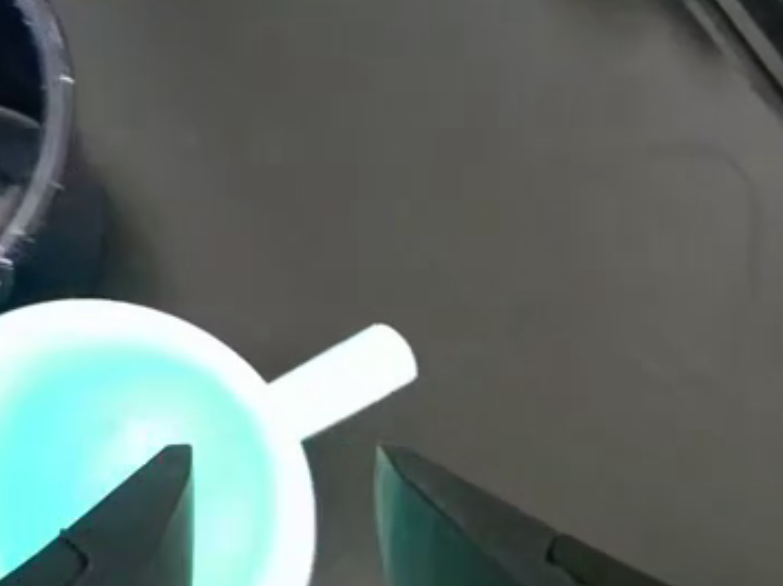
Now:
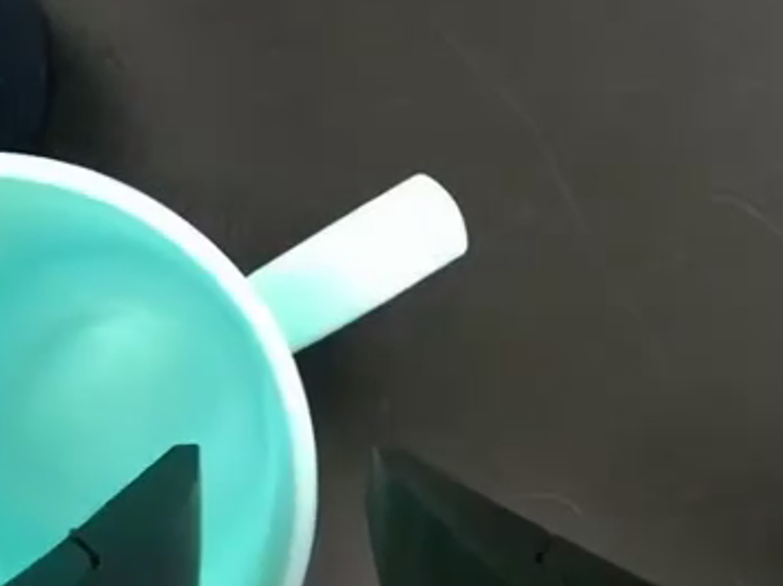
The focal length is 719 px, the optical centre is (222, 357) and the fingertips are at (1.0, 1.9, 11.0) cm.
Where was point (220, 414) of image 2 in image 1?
[229, 494]
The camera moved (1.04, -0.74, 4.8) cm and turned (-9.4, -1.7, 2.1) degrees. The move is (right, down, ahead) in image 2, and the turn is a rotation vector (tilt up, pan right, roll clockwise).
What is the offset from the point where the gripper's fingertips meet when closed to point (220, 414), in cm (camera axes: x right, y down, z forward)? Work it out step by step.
Match in image 1: (229, 494)
Lens distortion: small
With the camera's turn undone = (229, 494) rotated by (9.4, 1.7, -2.1) degrees = (253, 374)
Shift in y = 374 − 414 = -40 px
Pixels from centre = 374 − 357 = 17 px
Depth = (focal length × move down − pixels from centre × move ahead) / shift = (719 × (-0.74) − 17 × 4.8) / (-40) = (-532.06 − 81.6) / (-40) = -613.66 / (-40) = 15.3 cm
Right of the camera = (x − centre x) × depth / focal length = (220 − 222) × 15.3 / 719 = 0.0 cm
Down from the camera = (y − centre y) × depth / focal length = (414 − 357) × 15.3 / 719 = 1.2 cm
From the fingertips = (right, down, depth) − fingertips = (0.0, 1.2, 15.3) − (1.0, 1.9, 11.0) = (-1.0, -0.7, 4.3) cm
Would the fingertips close on that exact spot? no
